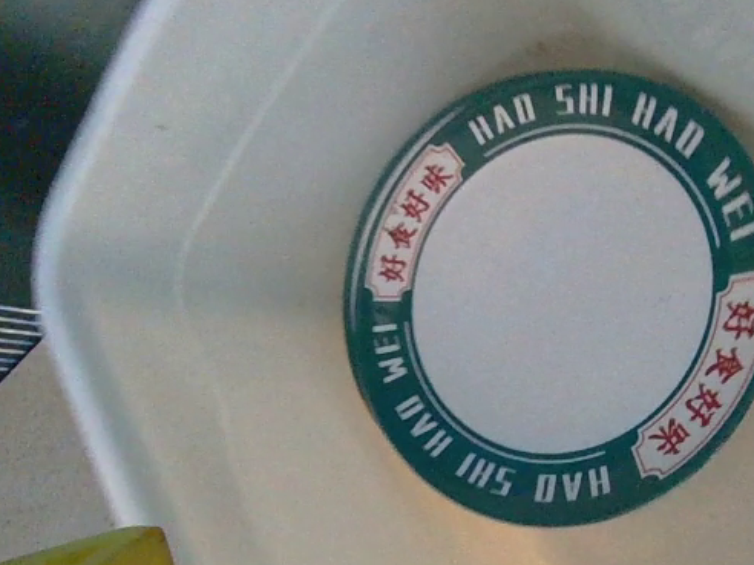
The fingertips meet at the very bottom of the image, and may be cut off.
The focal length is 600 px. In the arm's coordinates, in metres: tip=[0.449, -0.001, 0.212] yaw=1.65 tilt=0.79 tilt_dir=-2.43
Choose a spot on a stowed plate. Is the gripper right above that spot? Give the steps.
Stowed plate: pixel (566, 282)
Spot straight below the gripper: (680, 476)
Gap right in the picture ≈ -0.043 m
Gap up in the picture ≈ 0.081 m
Picture right, in the arm's axes = (cos(yaw), sin(yaw)) = (cos(1.65), sin(1.65)) = (-0.079, 0.997)
Picture up, in the arm's axes = (-sin(yaw), cos(yaw)) = (-0.997, -0.079)
Move = gap right × picture right + gap up × picture up = -0.043 × (-0.079, 0.997) + 0.081 × (-0.997, -0.079) = (-0.077, -0.049) m
Goal = tip + move = (0.449, -0.001) + (-0.077, -0.049) = (0.372, -0.050) m
Length of the move = √((-0.077)² + (-0.049)²) = 0.091 m
Lined up (within 0.02 m)? 0.091 ≥ 0.02, so no
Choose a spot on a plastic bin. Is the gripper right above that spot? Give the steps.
Plastic bin: pixel (265, 86)
Spot straight below the gripper: (680, 476)
Gap right in the picture ≈ -0.125 m
Gap up in the picture ≈ 0.149 m
Picture right, in the arm's axes = (cos(yaw), sin(yaw)) = (cos(1.65), sin(1.65)) = (-0.079, 0.997)
Picture up, in the arm's axes = (-sin(yaw), cos(yaw)) = (-0.997, -0.079)
Move = gap right × picture right + gap up × picture up = -0.125 × (-0.079, 0.997) + 0.149 × (-0.997, -0.079) = (-0.139, -0.136) m
Goal = tip + move = (0.449, -0.001) + (-0.139, -0.136) = (0.310, -0.137) m
Length of the move = √((-0.139)² + (-0.136)²) = 0.194 m
Lined up (within 0.02 m)? 0.194 ≥ 0.02, so no
